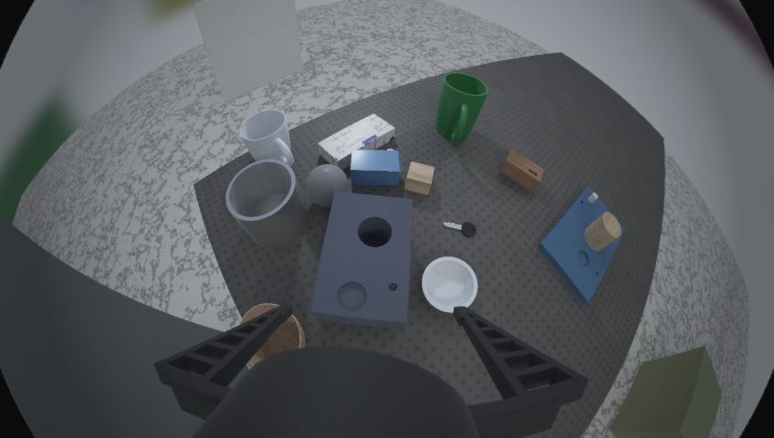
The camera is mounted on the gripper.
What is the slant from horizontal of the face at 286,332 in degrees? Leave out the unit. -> 0
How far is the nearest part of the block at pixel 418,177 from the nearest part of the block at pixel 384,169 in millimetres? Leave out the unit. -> 11
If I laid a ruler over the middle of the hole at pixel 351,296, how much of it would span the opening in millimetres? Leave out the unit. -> 29
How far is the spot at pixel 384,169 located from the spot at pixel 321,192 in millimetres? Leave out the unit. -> 93
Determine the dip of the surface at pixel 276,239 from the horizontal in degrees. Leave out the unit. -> 89
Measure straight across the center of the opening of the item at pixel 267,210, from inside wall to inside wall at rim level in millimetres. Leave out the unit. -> 80
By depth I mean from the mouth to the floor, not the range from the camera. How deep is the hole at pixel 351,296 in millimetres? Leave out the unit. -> 4
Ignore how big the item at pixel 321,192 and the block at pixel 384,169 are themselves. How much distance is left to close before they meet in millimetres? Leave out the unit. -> 10
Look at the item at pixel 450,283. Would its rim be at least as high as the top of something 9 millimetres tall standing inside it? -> yes
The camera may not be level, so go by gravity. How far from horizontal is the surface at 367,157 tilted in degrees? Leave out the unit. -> 0
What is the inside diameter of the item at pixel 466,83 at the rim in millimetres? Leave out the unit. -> 70
